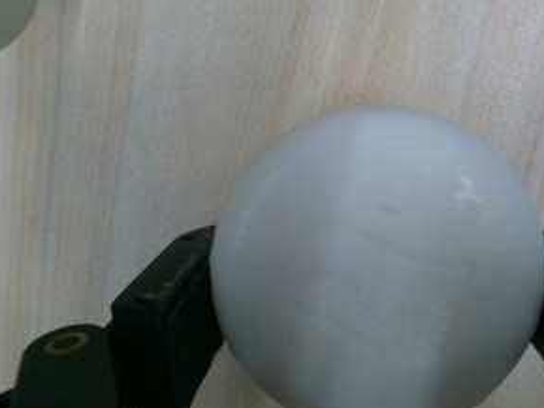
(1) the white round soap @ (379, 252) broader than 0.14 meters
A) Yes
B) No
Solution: B)
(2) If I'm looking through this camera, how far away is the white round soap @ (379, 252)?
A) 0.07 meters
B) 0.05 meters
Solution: A)
